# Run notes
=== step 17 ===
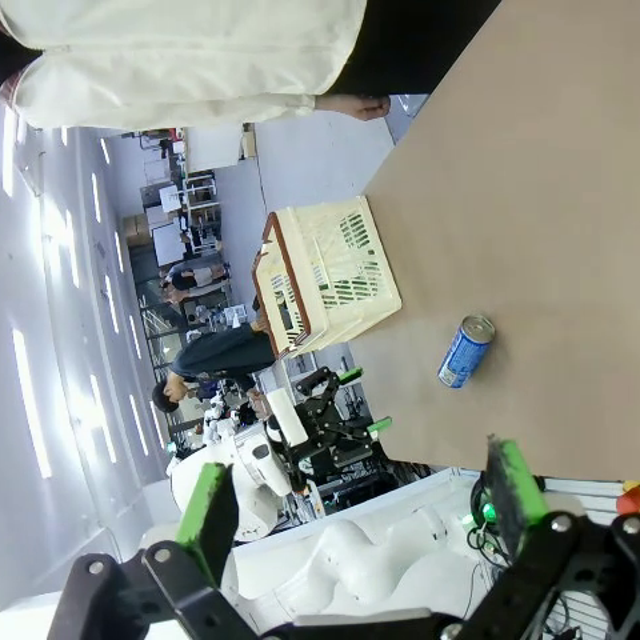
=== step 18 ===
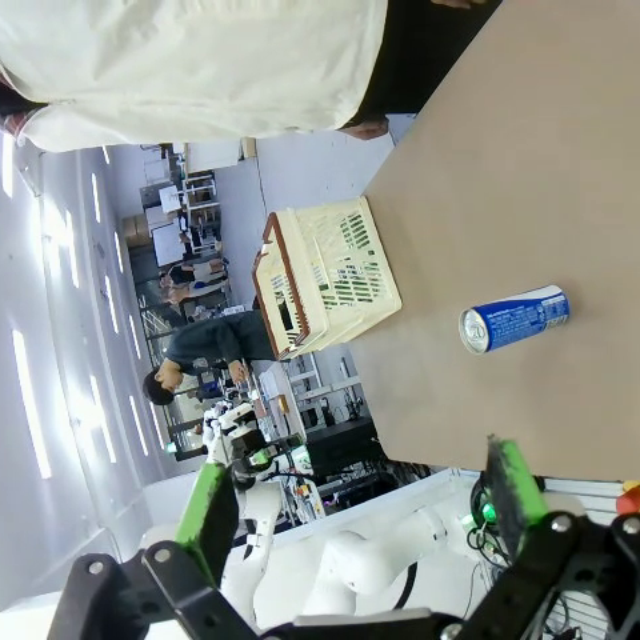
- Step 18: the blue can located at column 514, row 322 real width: 5.1 cm
